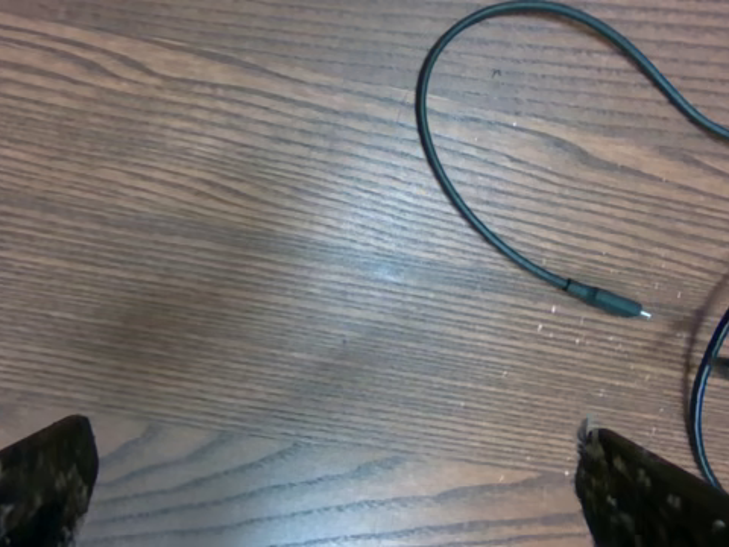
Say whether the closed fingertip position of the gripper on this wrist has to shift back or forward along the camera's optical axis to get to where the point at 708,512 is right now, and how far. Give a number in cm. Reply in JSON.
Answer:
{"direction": "back", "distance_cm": 2.9}

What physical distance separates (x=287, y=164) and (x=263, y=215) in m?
0.024

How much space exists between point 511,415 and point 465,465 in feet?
0.105

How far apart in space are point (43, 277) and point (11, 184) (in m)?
0.041

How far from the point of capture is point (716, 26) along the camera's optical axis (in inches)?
9.45

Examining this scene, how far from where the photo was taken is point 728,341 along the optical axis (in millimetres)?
249

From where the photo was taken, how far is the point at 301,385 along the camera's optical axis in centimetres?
22.1

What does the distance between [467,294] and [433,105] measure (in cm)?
8.7

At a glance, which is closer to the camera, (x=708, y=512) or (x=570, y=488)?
(x=708, y=512)

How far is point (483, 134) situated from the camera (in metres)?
0.227

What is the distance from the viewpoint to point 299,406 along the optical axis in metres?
0.221

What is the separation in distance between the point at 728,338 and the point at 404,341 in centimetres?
16.3

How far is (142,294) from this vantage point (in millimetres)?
209

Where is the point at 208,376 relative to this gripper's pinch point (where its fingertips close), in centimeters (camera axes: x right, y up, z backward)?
(-6.4, -1.1, -12.0)

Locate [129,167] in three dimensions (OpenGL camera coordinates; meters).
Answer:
(-0.100, 0.045, -0.206)

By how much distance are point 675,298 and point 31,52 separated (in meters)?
0.311

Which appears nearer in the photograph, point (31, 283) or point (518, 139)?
point (31, 283)

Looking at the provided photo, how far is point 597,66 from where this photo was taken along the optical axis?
9.17 inches

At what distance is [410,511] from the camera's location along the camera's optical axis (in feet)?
0.757

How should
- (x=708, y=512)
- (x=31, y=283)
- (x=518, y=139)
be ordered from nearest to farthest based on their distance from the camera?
(x=708, y=512) → (x=31, y=283) → (x=518, y=139)

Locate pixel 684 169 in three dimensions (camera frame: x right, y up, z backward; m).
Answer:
(0.153, 0.050, -0.241)

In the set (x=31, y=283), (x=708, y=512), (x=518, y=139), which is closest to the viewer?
(x=708, y=512)

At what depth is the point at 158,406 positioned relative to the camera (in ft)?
0.697

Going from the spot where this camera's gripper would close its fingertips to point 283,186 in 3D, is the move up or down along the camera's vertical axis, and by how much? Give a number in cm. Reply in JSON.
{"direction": "up", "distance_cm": 7.2}

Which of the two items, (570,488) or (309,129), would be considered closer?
(309,129)

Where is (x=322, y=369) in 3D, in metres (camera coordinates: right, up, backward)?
(-0.019, -0.043, -0.222)

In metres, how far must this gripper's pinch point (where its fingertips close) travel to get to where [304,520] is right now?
0.153
